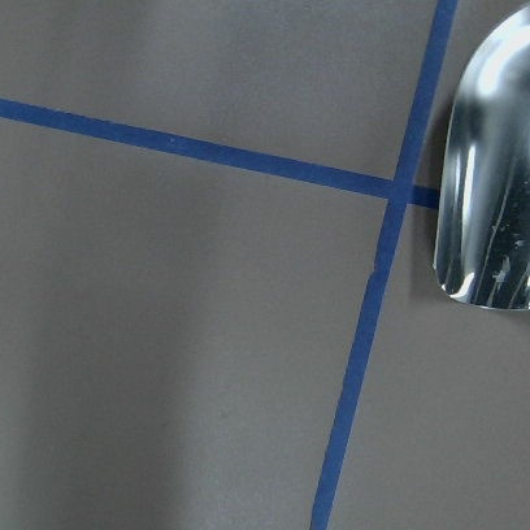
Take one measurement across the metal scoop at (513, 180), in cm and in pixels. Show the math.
Real size ≈ 13.7 cm
Endpoints: (513, 16), (513, 308)
Size in the image = 308 - 16 = 292 px
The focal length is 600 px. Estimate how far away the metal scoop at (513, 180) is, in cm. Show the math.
Depth = focal length · real size / size in the image = 600 · 13.7 / 292 = 28.2 cm
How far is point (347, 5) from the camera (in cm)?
31.2
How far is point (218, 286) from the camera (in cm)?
32.5
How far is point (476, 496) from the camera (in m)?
0.318
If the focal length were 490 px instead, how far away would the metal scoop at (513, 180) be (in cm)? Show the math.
Depth = focal length · real size / size in the image = 490 · 13.7 / 292 = 23.0 cm
